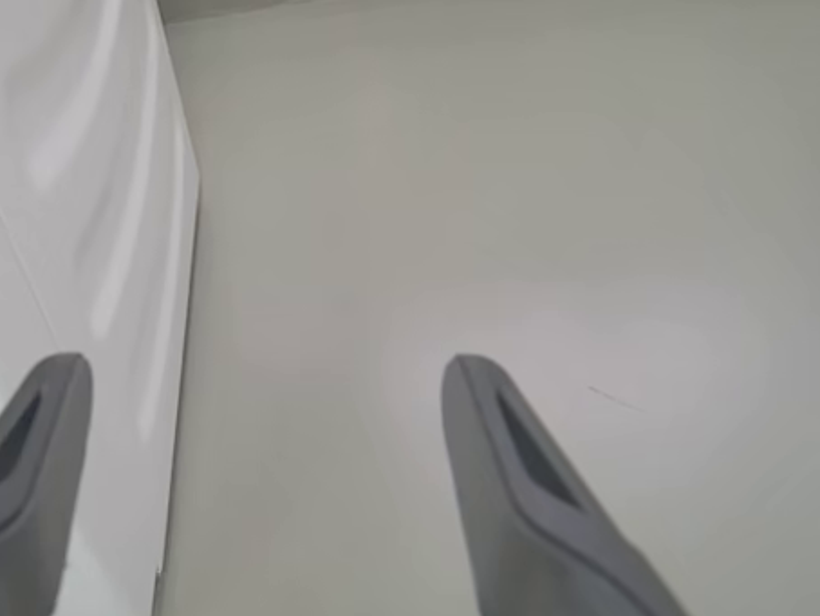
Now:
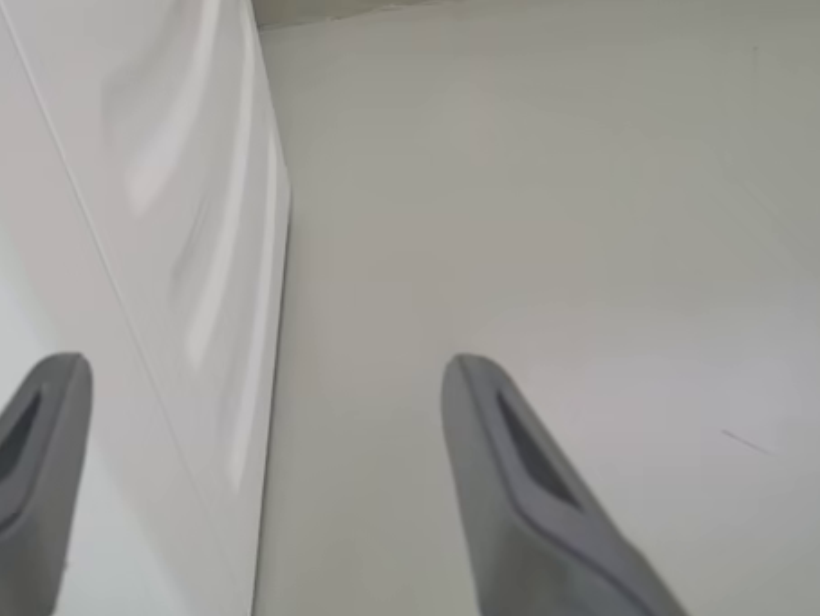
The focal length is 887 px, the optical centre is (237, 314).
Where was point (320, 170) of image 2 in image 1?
[230, 156]
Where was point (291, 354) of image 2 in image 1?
[202, 330]
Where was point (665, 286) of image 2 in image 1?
[543, 259]
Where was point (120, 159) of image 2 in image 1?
[22, 143]
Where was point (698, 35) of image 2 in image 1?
[579, 26]
